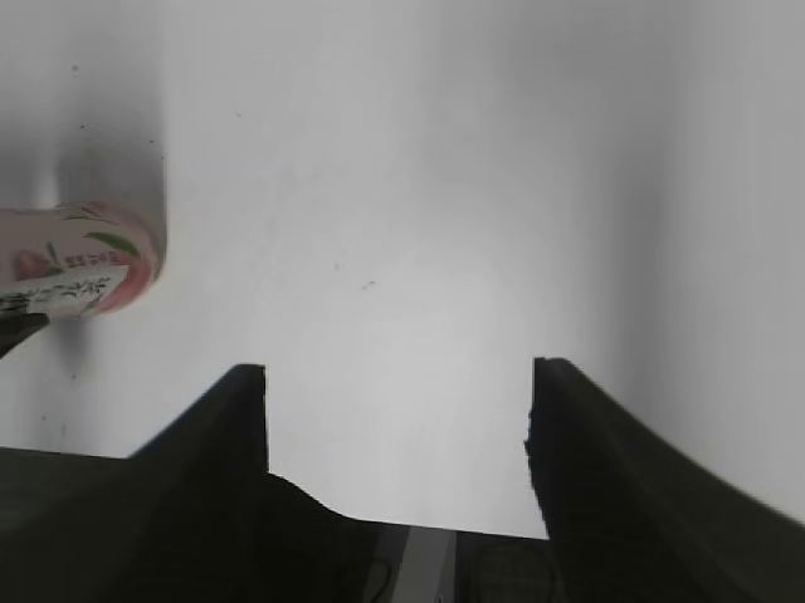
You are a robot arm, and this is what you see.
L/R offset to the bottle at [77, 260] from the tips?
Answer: Best guess: 14.7 cm to the left.
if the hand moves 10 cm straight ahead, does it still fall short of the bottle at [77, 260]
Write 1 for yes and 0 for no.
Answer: 1
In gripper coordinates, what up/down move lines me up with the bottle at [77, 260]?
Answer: It's 3.9 cm down in the gripper's frame.
